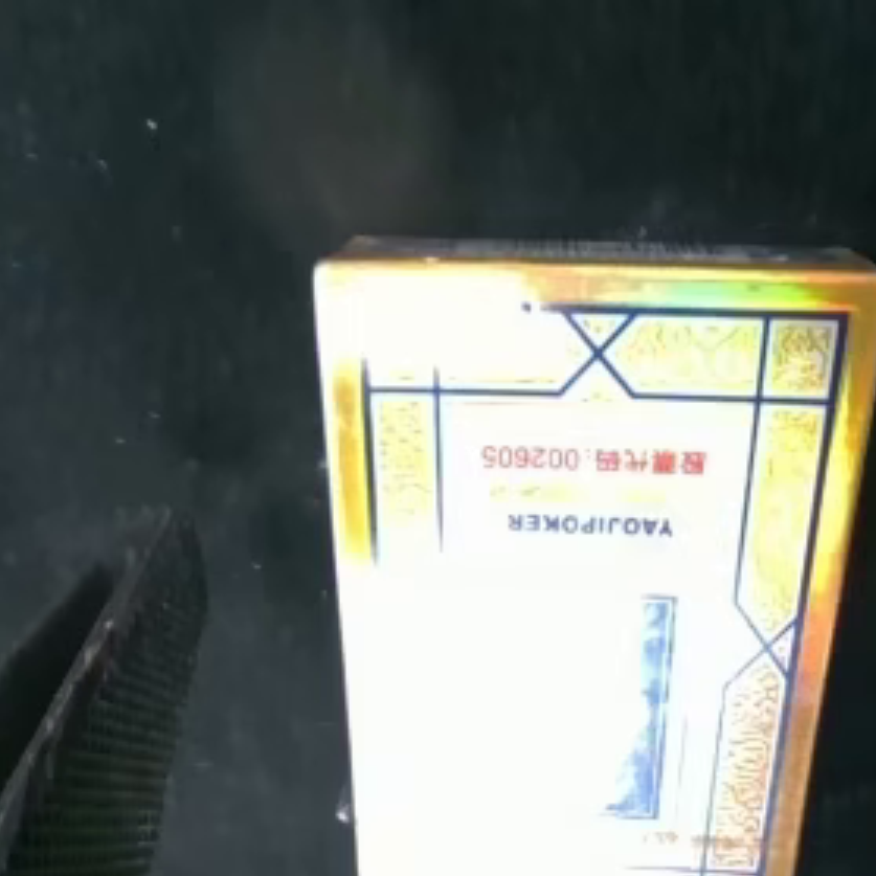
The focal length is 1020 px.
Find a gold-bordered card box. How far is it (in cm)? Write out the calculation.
Pixel: (591, 582)
Edges: (337, 580), (836, 601)
Size in the image = √((836 − 337)² + (601 − 580)²) = 499 px
Actual size ≈ 5.9 cm
Depth = focal length × actual size / size in the image = 1020 × 5.9 / 499 = 12.1 cm
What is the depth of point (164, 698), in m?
0.109
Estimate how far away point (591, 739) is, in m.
0.131
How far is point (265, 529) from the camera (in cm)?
14.0
